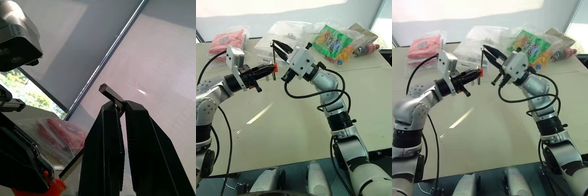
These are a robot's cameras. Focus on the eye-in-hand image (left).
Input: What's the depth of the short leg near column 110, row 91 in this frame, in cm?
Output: The distance between the lens and the short leg near column 110, row 91 is 10.6 cm.
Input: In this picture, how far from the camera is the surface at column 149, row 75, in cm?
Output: The z-distance from the camera to the surface at column 149, row 75 is 79.8 cm.
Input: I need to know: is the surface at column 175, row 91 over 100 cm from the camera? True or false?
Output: False.
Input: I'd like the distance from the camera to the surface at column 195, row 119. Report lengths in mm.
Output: The z-distance from the camera to the surface at column 195, row 119 is 657 mm.
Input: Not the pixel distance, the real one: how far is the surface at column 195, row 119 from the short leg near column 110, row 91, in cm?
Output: From the surface at column 195, row 119 to the short leg near column 110, row 91 it is 68.2 cm.
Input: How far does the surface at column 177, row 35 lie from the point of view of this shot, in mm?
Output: Looking through the camera, the surface at column 177, row 35 is about 768 mm away.
